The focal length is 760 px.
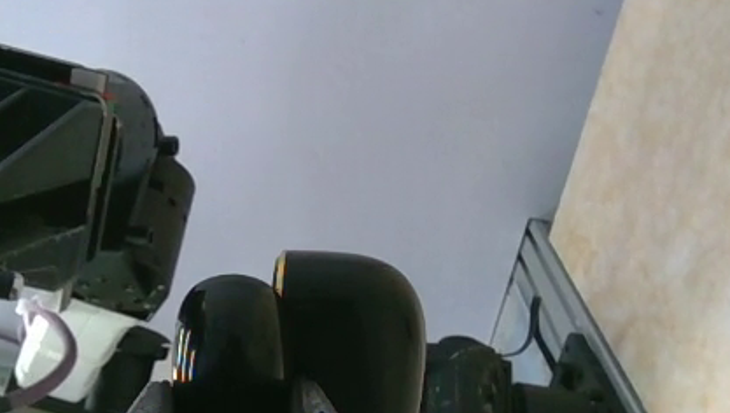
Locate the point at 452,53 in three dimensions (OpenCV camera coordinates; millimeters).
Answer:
(81, -146, 770)

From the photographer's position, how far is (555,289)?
72.2 cm

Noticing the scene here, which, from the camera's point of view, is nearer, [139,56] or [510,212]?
[139,56]

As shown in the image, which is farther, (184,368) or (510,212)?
(510,212)

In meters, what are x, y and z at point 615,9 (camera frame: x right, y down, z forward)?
(0.227, -0.179, 0.761)

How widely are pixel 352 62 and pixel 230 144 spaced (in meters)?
0.151

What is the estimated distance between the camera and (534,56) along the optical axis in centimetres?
77.4

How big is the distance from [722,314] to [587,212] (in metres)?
0.241

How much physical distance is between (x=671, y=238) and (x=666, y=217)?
0.75 inches

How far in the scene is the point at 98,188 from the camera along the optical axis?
0.234 metres

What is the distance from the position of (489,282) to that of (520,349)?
0.352ft

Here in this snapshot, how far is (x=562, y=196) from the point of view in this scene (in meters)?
0.759

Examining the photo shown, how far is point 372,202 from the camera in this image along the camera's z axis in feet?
2.710

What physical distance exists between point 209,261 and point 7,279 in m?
0.671

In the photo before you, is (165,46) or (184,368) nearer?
(184,368)

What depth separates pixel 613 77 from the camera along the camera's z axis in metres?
0.690

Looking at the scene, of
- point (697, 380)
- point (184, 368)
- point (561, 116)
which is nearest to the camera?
point (184, 368)

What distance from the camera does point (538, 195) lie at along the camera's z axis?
830 millimetres

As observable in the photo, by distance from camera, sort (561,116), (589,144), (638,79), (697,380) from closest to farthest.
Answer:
(697,380), (638,79), (589,144), (561,116)

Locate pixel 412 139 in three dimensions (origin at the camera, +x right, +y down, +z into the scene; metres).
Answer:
(0.045, -0.067, 0.801)

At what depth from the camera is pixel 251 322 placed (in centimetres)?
13.1

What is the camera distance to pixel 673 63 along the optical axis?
58.2 centimetres

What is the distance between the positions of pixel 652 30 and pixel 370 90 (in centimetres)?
26.2
